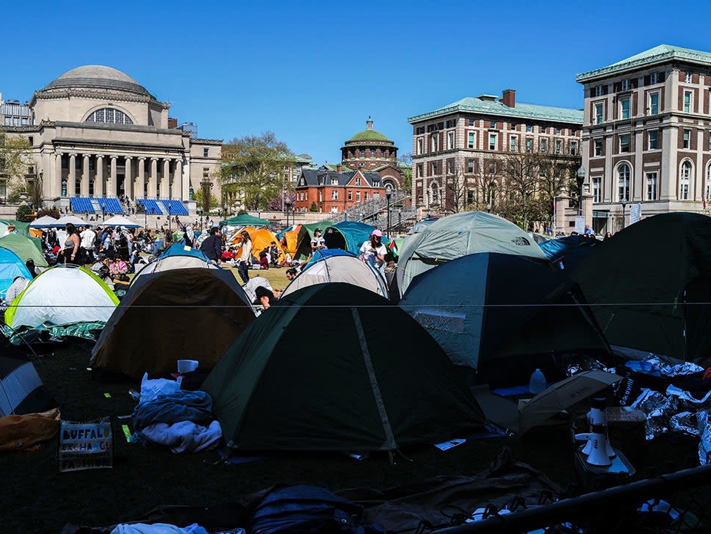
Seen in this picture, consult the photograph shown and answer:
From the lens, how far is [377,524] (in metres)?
4.73

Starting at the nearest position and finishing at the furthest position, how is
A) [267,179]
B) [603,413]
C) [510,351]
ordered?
[603,413] → [510,351] → [267,179]

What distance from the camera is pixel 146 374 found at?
8602mm

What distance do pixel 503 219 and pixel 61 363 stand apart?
10097mm

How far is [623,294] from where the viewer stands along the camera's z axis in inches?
426

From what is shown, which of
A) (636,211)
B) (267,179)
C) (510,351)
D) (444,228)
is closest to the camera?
(510,351)

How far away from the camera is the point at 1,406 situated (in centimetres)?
691

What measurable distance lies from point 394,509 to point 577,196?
63716 millimetres

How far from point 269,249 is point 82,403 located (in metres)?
22.4

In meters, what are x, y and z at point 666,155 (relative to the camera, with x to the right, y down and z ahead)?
(23.61, -8.49, 54.49)

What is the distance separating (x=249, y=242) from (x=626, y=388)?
68.8 feet

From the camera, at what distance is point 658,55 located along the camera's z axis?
54.5 metres

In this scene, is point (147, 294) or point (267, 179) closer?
point (147, 294)

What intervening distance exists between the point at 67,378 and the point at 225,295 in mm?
2353

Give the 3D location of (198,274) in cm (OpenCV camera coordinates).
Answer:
(-215, 10, 940)

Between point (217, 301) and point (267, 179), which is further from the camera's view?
point (267, 179)

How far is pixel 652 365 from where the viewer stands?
364 inches

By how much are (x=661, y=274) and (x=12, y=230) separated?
23370mm

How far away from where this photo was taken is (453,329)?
9.09 meters

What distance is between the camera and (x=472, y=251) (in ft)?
50.5

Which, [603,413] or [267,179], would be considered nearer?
[603,413]

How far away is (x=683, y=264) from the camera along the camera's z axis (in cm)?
1020

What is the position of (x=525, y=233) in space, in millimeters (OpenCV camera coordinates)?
(3811, -741, 15908)
